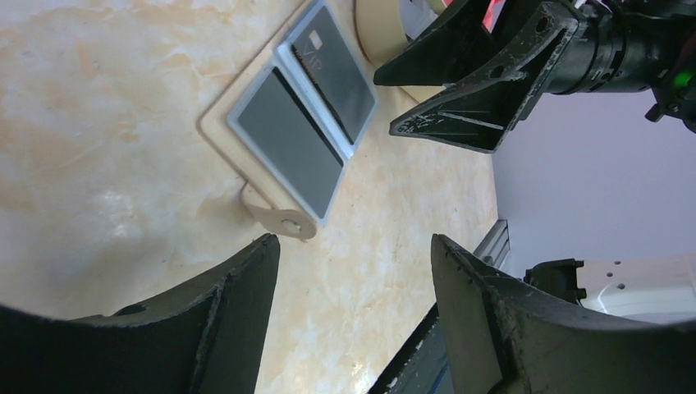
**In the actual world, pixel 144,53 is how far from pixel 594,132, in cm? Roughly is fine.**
about 79 cm

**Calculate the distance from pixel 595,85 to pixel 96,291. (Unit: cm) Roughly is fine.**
about 33 cm

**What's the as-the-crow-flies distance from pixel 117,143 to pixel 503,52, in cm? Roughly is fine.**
about 21 cm

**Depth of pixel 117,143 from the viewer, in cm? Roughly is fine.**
about 14 cm

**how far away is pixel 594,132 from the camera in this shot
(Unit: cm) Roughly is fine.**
about 70 cm

